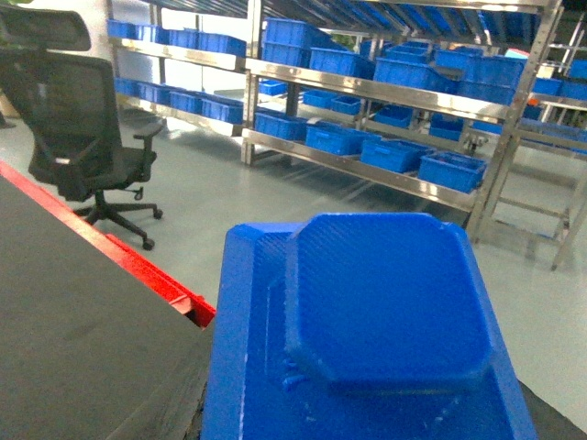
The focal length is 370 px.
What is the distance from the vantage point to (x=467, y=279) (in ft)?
0.206

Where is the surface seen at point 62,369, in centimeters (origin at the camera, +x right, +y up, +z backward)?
(-25.2, -15.1, -39.0)

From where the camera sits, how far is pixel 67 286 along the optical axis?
51.0cm

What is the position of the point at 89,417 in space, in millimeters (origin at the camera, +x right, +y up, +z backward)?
(-201, -180, -350)

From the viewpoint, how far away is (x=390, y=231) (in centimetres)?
6.7

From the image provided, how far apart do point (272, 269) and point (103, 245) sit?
0.637 meters

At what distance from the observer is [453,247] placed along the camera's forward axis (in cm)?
6.6

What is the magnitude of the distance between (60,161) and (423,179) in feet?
6.788

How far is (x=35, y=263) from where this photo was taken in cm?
54.9

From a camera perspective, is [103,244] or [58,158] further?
[58,158]

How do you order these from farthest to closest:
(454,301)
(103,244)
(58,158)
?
(58,158), (103,244), (454,301)

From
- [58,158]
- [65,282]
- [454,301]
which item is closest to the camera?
[454,301]

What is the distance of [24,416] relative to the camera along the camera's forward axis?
1.123 ft

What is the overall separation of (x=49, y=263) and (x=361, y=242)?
62.3 cm

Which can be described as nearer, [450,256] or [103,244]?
[450,256]

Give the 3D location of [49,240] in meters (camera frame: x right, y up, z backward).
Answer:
(-0.415, -0.021, -0.609)

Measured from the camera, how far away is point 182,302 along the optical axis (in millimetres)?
518

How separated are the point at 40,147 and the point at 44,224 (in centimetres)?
131.0

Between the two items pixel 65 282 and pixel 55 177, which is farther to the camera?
pixel 55 177

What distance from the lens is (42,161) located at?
1.744 metres

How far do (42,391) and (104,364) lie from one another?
0.057 metres

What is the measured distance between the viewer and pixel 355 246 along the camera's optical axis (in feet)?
0.216

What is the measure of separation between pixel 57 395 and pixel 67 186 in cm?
164.1
